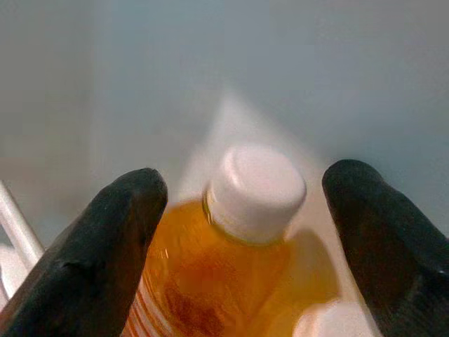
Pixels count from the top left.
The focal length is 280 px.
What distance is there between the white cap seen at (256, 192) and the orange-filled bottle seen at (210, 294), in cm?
3.5 centimetres
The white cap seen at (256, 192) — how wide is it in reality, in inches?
1.1 inches
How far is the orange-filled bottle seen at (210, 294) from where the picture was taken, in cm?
8.6 centimetres
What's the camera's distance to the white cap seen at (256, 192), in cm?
8.1 centimetres
